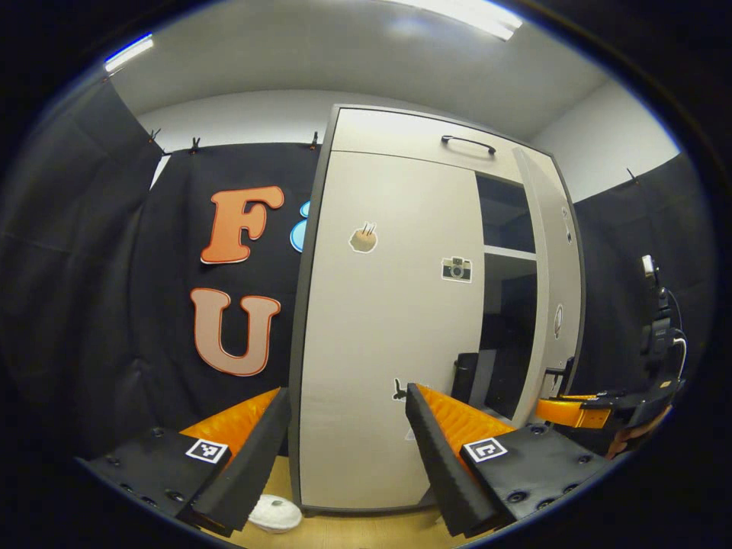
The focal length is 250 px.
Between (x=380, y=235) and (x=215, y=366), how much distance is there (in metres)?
0.73

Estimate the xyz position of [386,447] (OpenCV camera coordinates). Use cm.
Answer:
(4.1, 30.9, 29.4)

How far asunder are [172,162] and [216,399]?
3.599 ft

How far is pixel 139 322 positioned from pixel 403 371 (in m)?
0.87

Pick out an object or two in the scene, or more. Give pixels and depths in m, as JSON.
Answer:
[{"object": "black handle", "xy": [447, 138], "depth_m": 0.374}]

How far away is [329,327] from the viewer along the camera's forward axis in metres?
0.32

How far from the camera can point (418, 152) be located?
1.222 feet

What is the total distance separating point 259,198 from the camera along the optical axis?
749mm

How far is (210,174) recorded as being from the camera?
726 mm

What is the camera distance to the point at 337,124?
376 mm

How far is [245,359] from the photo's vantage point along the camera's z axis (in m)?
0.67

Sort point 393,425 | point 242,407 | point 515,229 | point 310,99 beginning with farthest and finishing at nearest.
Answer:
point 310,99, point 515,229, point 393,425, point 242,407

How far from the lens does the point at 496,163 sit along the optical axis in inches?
15.07

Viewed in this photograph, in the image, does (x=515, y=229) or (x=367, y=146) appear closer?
(x=367, y=146)

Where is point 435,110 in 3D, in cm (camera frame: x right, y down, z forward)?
(63.9, -160.5, 160.7)

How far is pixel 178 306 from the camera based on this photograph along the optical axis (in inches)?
25.11

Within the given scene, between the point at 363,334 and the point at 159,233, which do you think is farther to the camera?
the point at 159,233

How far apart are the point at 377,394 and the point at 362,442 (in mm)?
105
